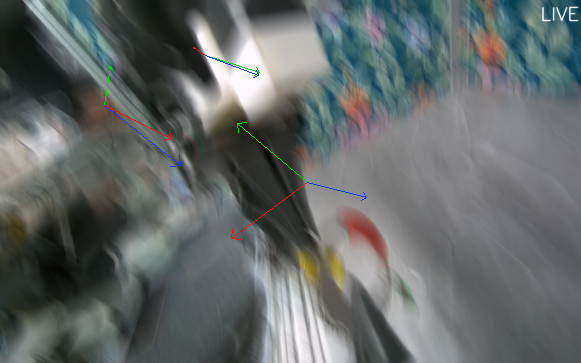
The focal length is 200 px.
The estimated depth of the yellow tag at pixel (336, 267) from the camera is 6 inches.
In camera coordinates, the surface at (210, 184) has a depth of 5 inches.
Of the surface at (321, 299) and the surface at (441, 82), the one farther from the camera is the surface at (441, 82).
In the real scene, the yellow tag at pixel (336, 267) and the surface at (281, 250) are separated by 14 inches, point to point.
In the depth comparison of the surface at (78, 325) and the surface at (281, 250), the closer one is the surface at (281, 250).
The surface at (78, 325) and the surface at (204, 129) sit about 34 inches from each other.
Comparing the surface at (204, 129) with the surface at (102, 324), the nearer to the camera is the surface at (204, 129).
